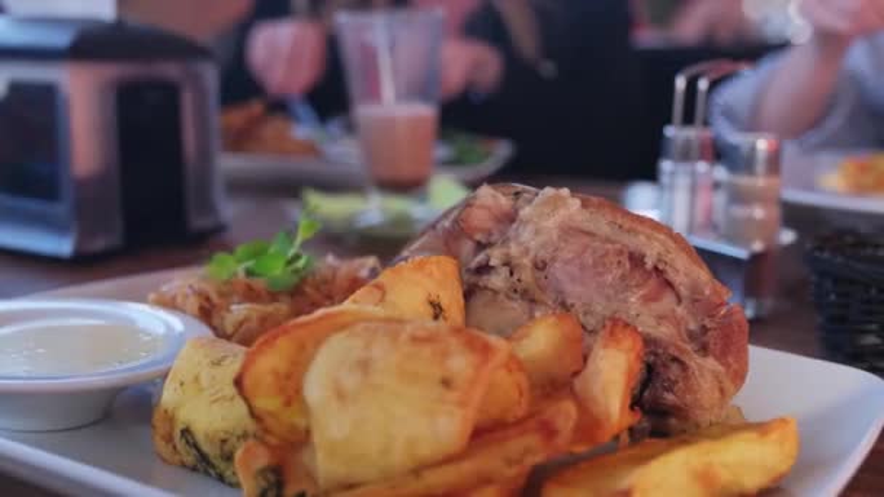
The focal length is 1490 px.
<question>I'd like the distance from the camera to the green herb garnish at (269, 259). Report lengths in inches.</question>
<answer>30.5 in.</answer>
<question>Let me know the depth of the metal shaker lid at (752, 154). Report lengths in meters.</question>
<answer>0.882 m.</answer>
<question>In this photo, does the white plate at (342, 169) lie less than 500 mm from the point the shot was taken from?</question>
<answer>No.</answer>
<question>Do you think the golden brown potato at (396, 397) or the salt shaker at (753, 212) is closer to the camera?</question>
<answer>The golden brown potato.</answer>
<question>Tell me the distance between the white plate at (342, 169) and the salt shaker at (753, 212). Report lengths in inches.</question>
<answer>20.1 in.</answer>
